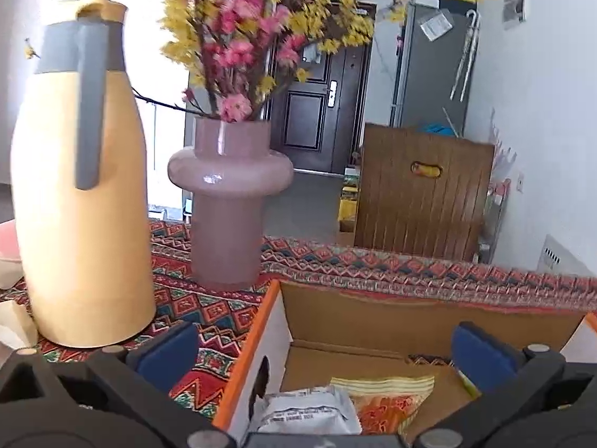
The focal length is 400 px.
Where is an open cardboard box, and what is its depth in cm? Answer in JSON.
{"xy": [416, 317], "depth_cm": 36.1}
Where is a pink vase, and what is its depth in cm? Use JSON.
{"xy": [227, 213], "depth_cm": 44.0}
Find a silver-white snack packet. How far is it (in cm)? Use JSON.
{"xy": [310, 410], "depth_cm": 22.1}
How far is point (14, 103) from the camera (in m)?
2.585
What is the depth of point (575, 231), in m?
1.260
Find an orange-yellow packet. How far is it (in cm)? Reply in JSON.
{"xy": [392, 400], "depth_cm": 29.3}
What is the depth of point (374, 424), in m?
0.258
